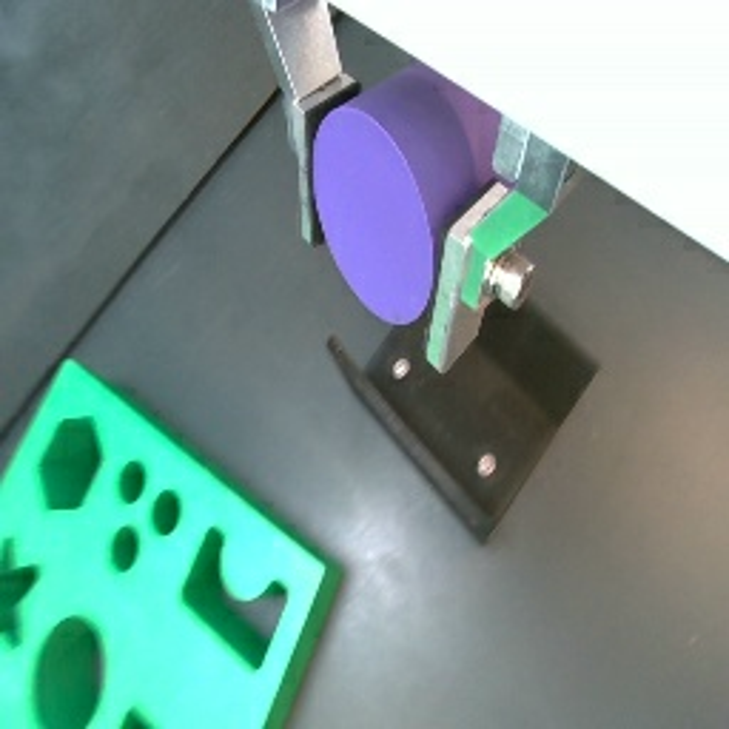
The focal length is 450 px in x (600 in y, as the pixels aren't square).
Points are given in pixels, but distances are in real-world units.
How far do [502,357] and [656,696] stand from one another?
0.17 m

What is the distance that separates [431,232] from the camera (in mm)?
114

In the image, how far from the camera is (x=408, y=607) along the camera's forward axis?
28.6 cm

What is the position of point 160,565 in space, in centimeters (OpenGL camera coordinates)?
(-12.1, -9.2, -27.4)

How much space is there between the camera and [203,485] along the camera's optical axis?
28.1 centimetres

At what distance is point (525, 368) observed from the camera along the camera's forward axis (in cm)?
29.2

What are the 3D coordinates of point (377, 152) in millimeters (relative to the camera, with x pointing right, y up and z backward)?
(6, 43, -118)

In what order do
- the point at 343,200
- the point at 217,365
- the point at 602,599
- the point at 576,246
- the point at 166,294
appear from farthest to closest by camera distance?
the point at 166,294, the point at 217,365, the point at 576,246, the point at 602,599, the point at 343,200

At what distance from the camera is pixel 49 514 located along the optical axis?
29.9 cm

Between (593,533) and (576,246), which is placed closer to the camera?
(593,533)

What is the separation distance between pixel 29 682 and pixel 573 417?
1.204 ft

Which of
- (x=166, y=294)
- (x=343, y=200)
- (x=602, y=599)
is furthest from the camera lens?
(x=166, y=294)

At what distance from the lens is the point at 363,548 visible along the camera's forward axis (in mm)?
301

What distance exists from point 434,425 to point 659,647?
0.16 meters

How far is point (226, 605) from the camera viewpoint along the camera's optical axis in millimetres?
302

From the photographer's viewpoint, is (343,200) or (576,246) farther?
(576,246)

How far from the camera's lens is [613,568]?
26.8 cm

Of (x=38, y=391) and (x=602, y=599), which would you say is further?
(x=38, y=391)

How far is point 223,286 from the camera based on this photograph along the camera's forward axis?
0.38m

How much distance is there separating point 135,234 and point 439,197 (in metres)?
0.35

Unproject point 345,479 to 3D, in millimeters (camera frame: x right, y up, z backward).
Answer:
(-7, -59, -315)

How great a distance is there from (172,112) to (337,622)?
1.096 ft

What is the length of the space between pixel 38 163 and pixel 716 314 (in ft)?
1.65
